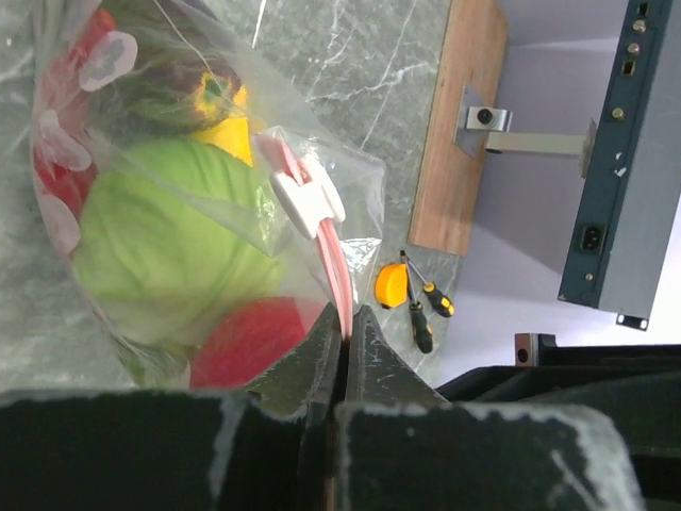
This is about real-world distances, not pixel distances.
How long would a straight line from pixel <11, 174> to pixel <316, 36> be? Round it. 30 cm.
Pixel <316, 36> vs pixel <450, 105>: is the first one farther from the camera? Nope.
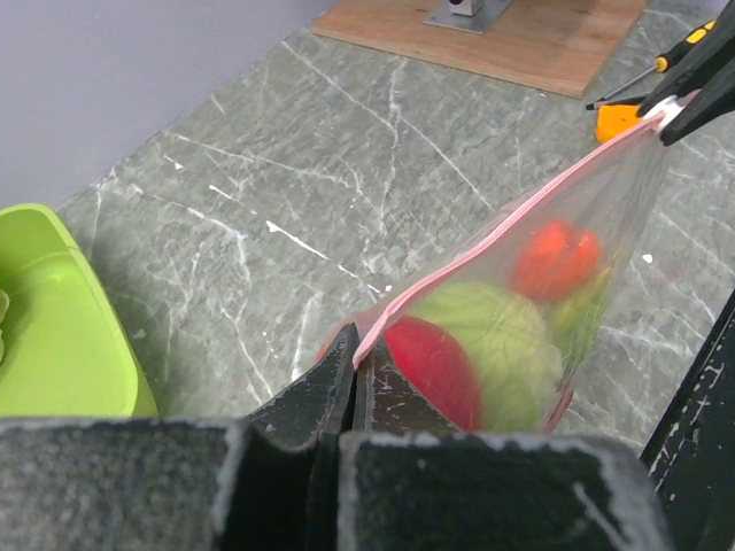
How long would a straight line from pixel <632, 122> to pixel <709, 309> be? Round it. 23 cm.
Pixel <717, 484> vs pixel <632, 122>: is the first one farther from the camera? Nope.
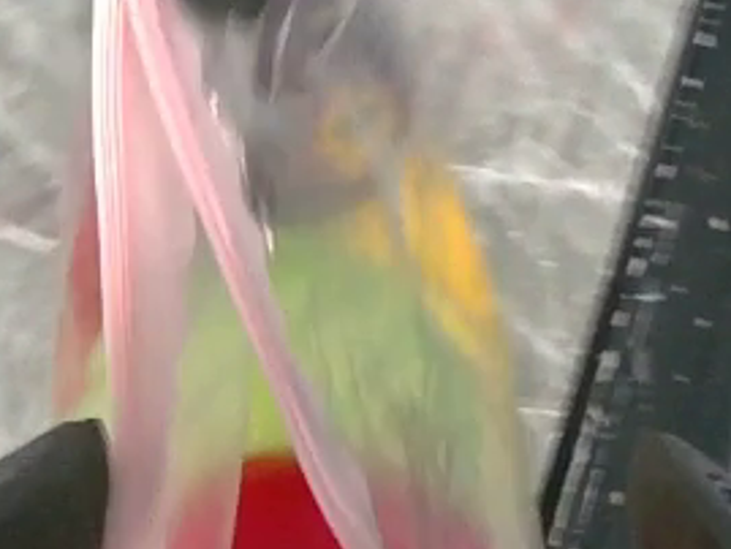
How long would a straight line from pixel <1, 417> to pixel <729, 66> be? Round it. 31 cm.
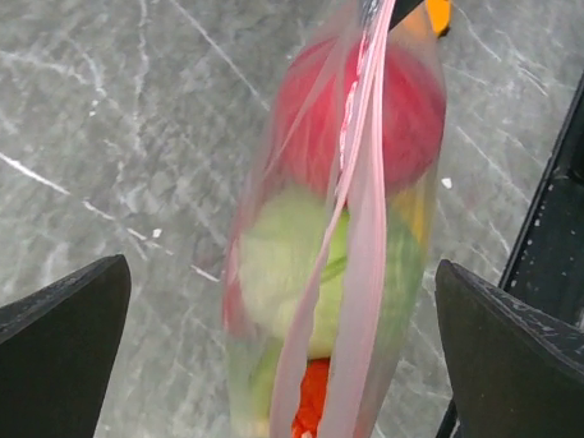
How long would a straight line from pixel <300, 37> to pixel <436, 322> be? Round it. 28 cm.
